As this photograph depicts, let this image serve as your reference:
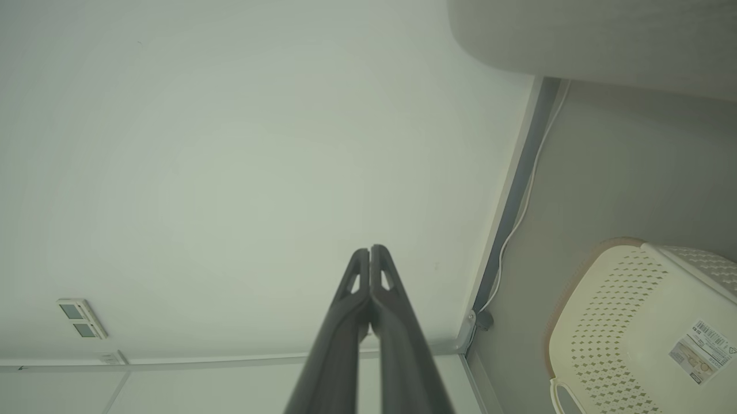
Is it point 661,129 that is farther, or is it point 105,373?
point 105,373

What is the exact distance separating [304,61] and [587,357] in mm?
776

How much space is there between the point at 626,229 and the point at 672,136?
166 millimetres

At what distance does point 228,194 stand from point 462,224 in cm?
64.8

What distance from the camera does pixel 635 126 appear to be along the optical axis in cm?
47.5

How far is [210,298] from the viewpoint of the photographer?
87.1 cm

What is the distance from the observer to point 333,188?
734 millimetres

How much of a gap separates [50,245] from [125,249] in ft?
0.635

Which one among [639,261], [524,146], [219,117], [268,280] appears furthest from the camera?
[268,280]

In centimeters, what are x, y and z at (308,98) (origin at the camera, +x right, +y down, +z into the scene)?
(-12.7, -28.5, 61.7)

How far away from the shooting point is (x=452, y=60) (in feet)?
2.009

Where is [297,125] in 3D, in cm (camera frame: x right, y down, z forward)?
(-15.8, -23.6, 64.4)

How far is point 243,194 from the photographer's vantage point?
712 millimetres

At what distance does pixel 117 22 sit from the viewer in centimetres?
50.3

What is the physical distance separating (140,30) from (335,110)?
0.394 meters

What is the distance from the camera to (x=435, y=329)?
1078mm

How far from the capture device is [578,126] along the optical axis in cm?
60.3

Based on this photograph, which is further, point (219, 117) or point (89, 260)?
point (89, 260)

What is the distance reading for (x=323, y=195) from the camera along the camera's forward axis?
2.432 ft

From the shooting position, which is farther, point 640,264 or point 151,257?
point 151,257

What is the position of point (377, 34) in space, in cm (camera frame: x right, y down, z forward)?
(2.2, -39.6, 57.1)

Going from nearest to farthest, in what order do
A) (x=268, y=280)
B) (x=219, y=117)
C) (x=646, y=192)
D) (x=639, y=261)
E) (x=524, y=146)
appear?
1. (x=639, y=261)
2. (x=646, y=192)
3. (x=219, y=117)
4. (x=524, y=146)
5. (x=268, y=280)

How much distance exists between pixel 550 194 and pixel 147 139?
948 mm
